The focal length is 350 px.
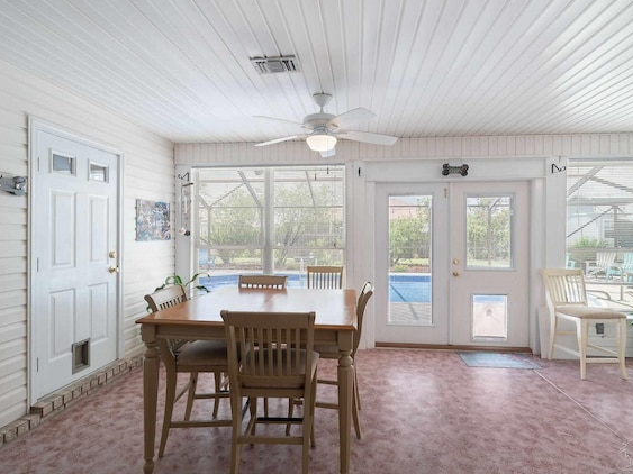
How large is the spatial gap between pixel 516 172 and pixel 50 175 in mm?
4599

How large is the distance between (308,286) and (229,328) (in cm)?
209

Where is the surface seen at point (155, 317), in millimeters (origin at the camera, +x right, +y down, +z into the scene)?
(-956, 479, 2082)

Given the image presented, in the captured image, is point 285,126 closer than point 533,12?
No

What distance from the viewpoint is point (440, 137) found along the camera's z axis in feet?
13.5

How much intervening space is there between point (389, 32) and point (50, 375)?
3.48m

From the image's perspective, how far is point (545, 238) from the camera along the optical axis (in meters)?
3.92

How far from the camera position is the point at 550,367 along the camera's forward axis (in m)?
3.56

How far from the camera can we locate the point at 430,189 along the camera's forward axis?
13.8 ft

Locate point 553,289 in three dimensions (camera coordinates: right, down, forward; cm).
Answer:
(262, 58, 378)

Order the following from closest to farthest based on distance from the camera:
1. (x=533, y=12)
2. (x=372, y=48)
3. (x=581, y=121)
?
(x=533, y=12)
(x=372, y=48)
(x=581, y=121)

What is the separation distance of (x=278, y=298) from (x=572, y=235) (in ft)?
11.7

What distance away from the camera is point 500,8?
1.75 m

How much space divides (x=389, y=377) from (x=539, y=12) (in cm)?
297

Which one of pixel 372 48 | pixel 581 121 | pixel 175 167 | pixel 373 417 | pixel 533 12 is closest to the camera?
pixel 533 12

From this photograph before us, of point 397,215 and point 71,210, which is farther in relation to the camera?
point 397,215

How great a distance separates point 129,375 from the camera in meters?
3.47

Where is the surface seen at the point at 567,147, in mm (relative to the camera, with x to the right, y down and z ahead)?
(2887, -1028, 3939)

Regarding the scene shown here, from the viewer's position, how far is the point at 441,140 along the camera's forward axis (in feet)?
13.5

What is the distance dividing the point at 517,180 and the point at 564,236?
824mm

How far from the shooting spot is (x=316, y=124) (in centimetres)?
262

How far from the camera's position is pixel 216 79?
263 cm
